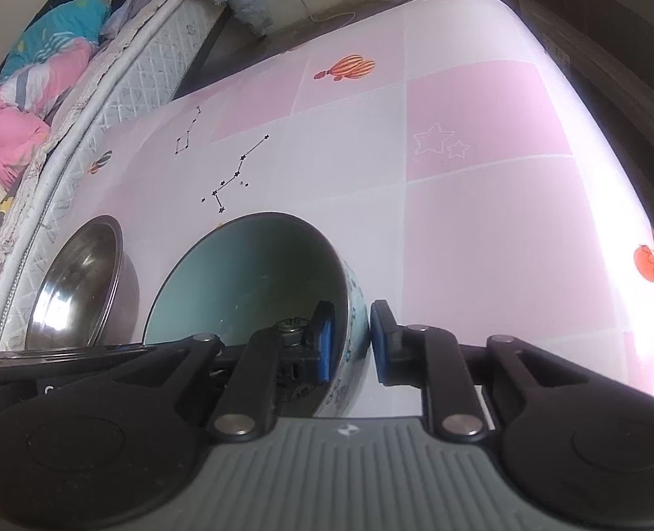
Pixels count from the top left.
What is the depth value of the spot at (393, 323)? In centimeters, please. Format: JSON

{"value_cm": 11.3}

How far from the spot at (443, 248) is the spot at (210, 214)? In centimeters, please. Format: JSON

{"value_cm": 18.9}

Tell me the distance from the camera to the spot at (321, 459). In centimeters, please. Format: JSON

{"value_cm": 5.3}

Which is the far one, the spot at (56, 30) or the spot at (210, 214)? Format: JSON

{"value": "spot at (56, 30)"}

